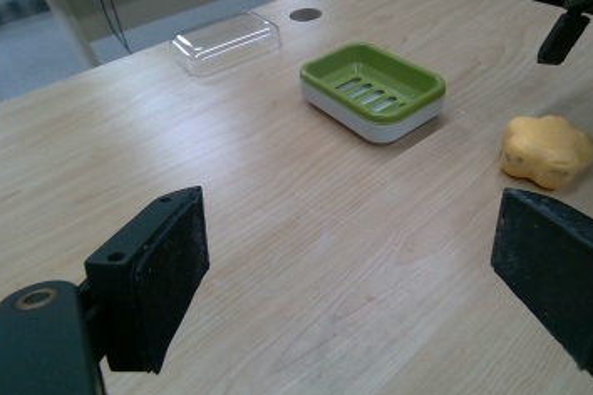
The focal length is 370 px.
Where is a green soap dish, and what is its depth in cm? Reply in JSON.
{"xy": [376, 91], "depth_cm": 38.1}
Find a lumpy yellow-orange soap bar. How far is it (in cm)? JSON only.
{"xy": [548, 149], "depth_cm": 26.9}
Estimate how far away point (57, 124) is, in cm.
40.4
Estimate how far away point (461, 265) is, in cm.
24.9
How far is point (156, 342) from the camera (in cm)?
7.5
